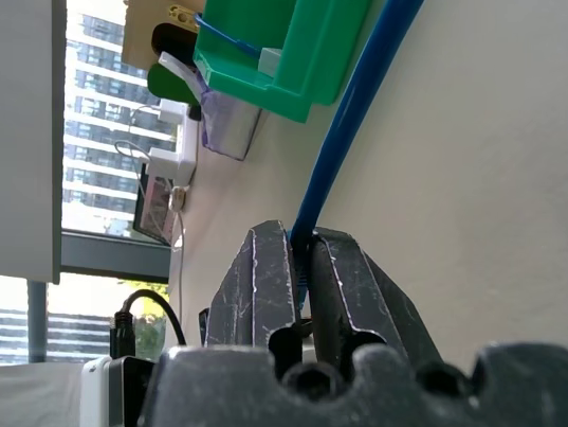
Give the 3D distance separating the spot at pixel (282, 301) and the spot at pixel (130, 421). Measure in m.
approx 0.177 meters
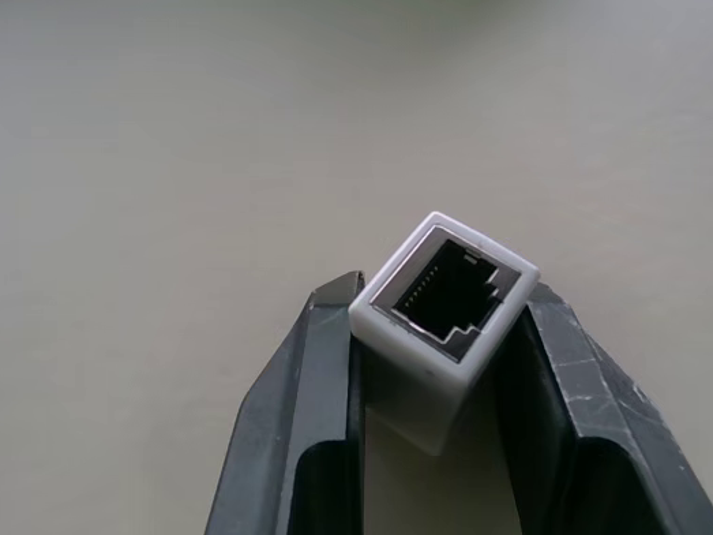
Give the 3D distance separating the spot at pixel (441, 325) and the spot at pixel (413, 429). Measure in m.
approx 0.022 meters
